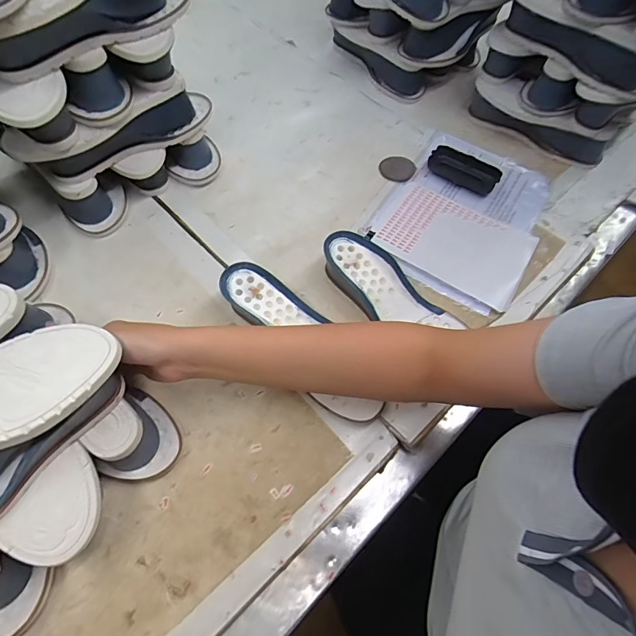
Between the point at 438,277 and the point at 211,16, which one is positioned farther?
the point at 211,16

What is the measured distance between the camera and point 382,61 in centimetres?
75.8

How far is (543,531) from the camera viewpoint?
0.245 metres

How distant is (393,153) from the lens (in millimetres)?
693

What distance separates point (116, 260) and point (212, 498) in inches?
13.26

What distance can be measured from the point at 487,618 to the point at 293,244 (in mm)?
466

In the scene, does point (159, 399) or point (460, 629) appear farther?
point (159, 399)

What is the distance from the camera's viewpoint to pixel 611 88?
57.4cm

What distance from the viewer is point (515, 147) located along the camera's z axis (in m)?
0.709

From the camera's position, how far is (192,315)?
0.535 m

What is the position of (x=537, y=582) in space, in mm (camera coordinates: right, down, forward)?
(122, 147, 233)

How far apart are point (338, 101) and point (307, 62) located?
14.6 centimetres

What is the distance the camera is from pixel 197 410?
18.65 inches

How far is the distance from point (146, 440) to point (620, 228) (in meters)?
0.754

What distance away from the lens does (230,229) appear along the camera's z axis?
0.601 meters

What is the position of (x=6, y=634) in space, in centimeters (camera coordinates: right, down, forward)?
(-26.3, 26.8, 35.3)

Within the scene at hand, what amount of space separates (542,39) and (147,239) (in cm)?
62.9

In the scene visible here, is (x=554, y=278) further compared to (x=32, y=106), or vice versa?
(x=554, y=278)

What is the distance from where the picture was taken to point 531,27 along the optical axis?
23.45 inches

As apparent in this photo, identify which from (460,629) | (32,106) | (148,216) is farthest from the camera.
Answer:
(148,216)

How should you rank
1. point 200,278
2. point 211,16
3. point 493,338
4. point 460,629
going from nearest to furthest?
point 460,629
point 493,338
point 200,278
point 211,16

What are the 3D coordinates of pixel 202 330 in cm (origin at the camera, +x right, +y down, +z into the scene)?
(-10.8, 1.1, 39.0)

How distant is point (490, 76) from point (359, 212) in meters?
0.323
